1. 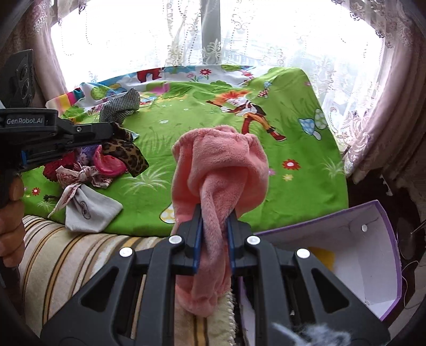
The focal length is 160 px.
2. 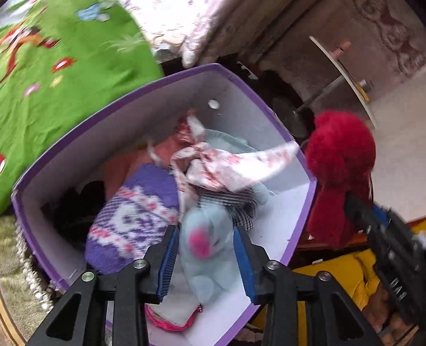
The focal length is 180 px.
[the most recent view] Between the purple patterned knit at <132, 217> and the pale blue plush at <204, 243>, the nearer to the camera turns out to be the purple patterned knit.
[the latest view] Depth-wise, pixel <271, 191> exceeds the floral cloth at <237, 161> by 13.9 centimeters.
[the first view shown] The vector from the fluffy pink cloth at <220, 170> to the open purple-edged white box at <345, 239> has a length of 37.3 centimeters.
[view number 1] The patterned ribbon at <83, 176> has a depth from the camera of 22.7 centimeters.
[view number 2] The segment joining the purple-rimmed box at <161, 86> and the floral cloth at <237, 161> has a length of 12.1 centimeters.
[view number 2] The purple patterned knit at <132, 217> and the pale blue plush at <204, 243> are 8.0 centimeters apart.
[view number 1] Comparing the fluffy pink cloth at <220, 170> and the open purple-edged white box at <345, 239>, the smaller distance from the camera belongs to the fluffy pink cloth.
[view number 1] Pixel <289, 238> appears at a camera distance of 23.2 centimeters.
